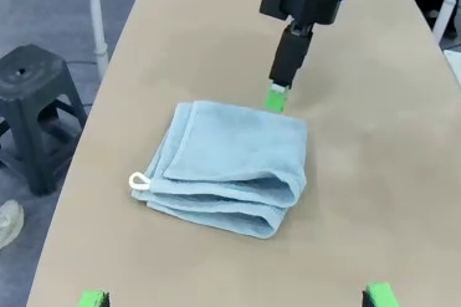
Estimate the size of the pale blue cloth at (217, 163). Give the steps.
Physical size ≈ 19.1 cm
Edge pixels: (157, 149), (305, 185)
Size in the image = sqrt((305 - 157)^2 + (185 - 149)^2) = 152 px
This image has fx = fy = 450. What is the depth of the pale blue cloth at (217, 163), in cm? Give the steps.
Depth = focal length * physical size / size in the image = 450 * 19.1 / 152 = 56.5 cm
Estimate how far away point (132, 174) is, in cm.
55.0
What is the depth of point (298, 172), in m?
0.545
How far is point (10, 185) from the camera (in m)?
1.601
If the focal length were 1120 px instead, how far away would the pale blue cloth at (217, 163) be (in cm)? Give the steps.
Depth = focal length * physical size / size in the image = 1120 * 19.1 / 152 = 140.7 cm
